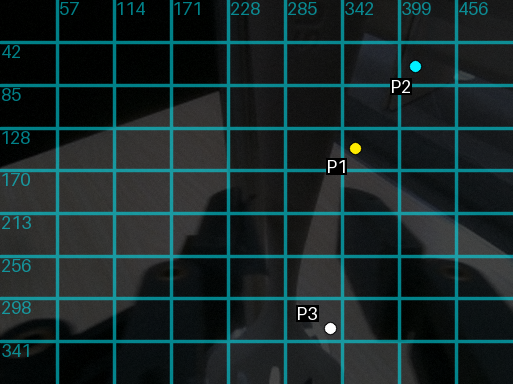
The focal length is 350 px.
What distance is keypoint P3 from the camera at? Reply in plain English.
I'd say 0.37 m.
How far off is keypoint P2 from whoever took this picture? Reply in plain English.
Maybe 1.74 m.
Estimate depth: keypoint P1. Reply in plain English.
Around 1.68 m.
